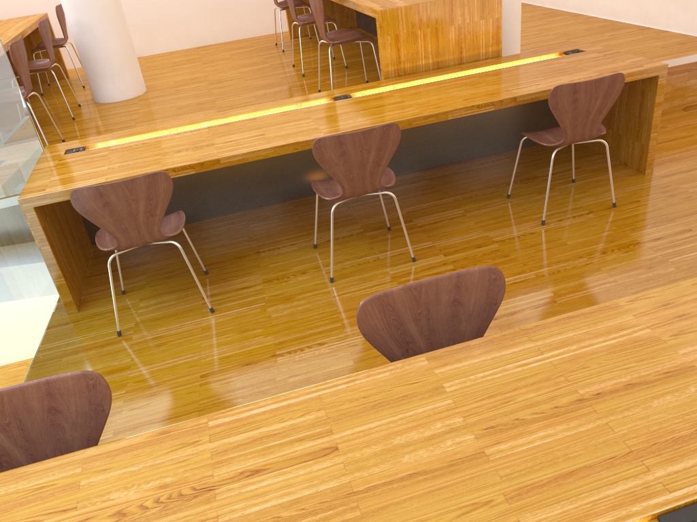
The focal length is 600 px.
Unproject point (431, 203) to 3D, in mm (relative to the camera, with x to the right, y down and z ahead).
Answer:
(471, -325, 3411)

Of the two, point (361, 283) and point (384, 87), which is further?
point (384, 87)

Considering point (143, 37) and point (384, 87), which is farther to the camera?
point (143, 37)

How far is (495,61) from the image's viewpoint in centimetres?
357

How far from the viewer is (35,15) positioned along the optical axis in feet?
18.1

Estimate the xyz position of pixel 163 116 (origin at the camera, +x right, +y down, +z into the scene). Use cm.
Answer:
(-132, -103, 428)

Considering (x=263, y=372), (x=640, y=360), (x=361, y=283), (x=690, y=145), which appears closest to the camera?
(x=640, y=360)

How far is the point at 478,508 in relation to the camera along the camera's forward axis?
102cm

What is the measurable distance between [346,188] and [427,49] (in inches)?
53.2

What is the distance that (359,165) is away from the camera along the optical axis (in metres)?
2.59

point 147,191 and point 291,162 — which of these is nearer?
point 147,191

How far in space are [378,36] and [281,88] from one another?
133cm

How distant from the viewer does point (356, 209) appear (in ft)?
11.4

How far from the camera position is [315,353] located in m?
2.39

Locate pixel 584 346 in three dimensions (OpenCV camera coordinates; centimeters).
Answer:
(52, 19, 133)

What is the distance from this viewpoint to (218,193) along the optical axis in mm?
3534

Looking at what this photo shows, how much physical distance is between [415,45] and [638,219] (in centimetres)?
157

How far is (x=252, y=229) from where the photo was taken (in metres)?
3.40

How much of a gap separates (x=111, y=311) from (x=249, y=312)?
687 mm

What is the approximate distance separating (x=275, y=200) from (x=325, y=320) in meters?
1.29

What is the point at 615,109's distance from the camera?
351 centimetres

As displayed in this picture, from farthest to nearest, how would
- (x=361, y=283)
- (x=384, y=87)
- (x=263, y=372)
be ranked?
(x=384, y=87)
(x=361, y=283)
(x=263, y=372)

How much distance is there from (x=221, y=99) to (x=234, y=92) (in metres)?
0.19
